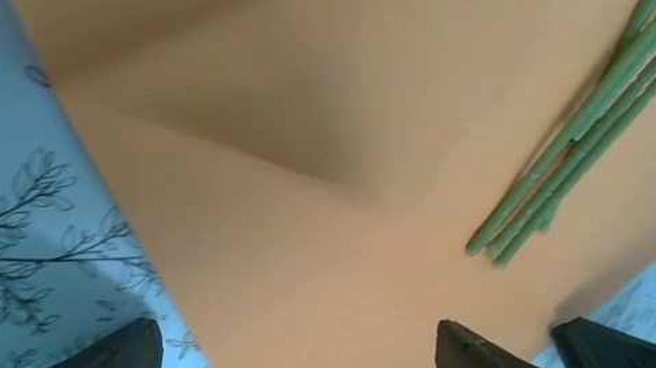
I need to line up with the paper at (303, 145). How far sideways?
Answer:
right by 0.2 centimetres
What forward distance along the gripper's axis separates the fingertips from the paper?
A. 1.6 centimetres
B. 2.5 centimetres
C. 3.7 centimetres
Answer:
C
